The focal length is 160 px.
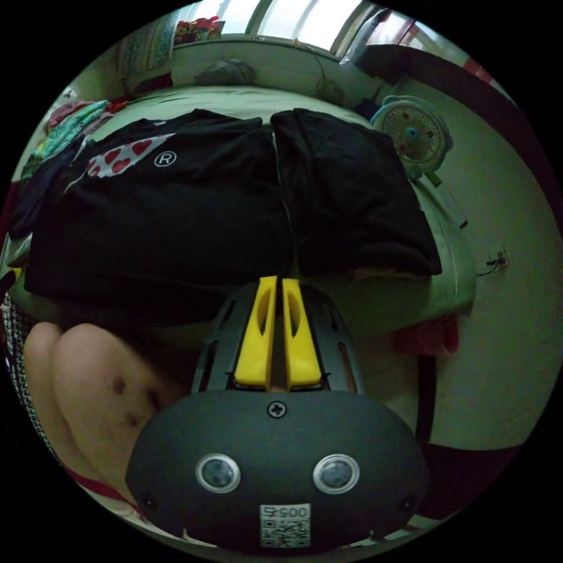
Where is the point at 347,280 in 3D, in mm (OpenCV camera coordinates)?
(78, -7, 190)

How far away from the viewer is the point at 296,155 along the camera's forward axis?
0.18 m

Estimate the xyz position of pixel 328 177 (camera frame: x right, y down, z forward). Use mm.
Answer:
(45, -110, 143)

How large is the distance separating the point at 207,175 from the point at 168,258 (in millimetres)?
140

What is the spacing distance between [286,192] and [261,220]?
51mm

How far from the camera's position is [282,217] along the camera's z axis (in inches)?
7.75

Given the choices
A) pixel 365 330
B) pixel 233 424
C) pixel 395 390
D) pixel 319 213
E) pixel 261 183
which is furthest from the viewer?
pixel 395 390

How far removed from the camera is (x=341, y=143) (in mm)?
182

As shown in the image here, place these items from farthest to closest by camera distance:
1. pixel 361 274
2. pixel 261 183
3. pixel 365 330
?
pixel 365 330, pixel 261 183, pixel 361 274

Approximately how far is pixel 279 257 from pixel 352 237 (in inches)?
3.31

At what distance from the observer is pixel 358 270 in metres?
0.16

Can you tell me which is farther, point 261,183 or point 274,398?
point 261,183

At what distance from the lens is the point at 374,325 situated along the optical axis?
24.4 centimetres

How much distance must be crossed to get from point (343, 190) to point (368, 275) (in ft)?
0.33

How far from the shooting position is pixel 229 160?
0.21 meters

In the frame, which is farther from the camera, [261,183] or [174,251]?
[261,183]

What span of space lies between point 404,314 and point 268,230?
28.0cm

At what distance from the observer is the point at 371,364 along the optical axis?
28.39 inches

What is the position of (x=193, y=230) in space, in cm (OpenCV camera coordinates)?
(-10.3, -6.3, 16.3)

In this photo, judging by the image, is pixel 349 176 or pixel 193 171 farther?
pixel 193 171

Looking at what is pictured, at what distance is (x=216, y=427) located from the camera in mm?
38

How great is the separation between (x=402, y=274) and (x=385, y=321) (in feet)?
0.31

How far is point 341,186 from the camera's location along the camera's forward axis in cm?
14.2
